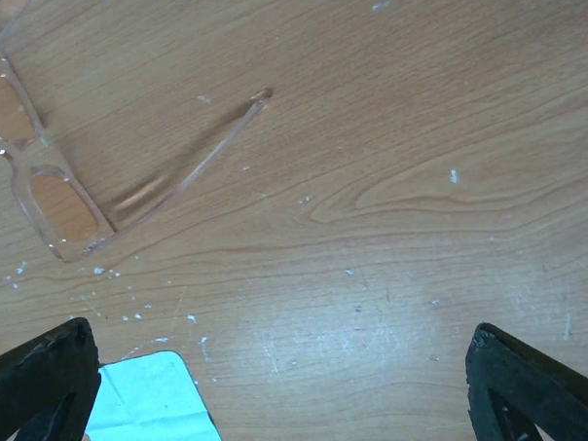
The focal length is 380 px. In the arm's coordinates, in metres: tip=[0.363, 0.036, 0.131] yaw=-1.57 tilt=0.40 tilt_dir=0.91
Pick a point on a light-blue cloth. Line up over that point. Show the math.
Light-blue cloth: pixel (150, 401)
Going straight down, the gripper lands at: (354, 215)
Gap right in the image ≈ -0.150 m
Gap up in the image ≈ -0.162 m
Image right, in the arm's axes = (cos(yaw), sin(yaw)) = (cos(-1.57), sin(-1.57)) = (0.001, -1.000)
Image up, in the arm's axes = (-sin(yaw), cos(yaw)) = (1.000, 0.001)
Move = gap right * image right + gap up * image up = -0.150 * (0.001, -1.000) + (-0.162) * (1.000, 0.001) = (-0.162, 0.150) m
Goal = tip + move = (0.363, 0.036) + (-0.162, 0.150) = (0.201, 0.186) m
Distance to move = sqrt((-0.162)^2 + 0.150^2) = 0.221 m
Lined up to begin with (within 0.02 m)? 0.221 >= 0.02, so no
